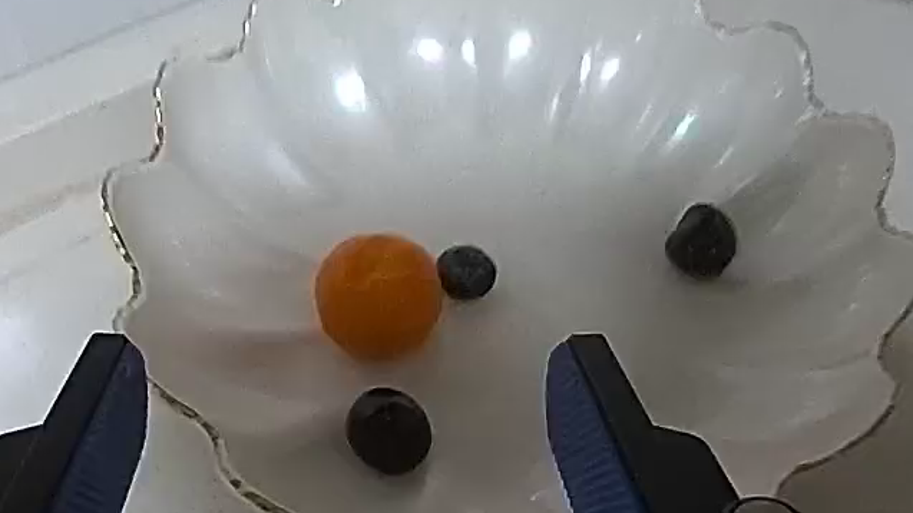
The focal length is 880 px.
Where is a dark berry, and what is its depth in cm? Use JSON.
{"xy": [392, 437], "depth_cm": 26.4}
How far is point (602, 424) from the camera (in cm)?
9.4
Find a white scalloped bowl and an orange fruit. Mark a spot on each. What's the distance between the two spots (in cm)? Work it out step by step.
White scalloped bowl: pixel (526, 113), depth ≈ 38.9 cm
Orange fruit: pixel (374, 281), depth ≈ 29.5 cm
Offset across the image ≈ 9.2 cm
Depth offset = 38.9 − 29.5 = 9.4 cm
Total distance = √(offset across the image² + depth offset²) = √(9.2² + 9.4²) = 13.2 cm
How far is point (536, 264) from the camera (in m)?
0.34
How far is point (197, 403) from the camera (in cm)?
24.4
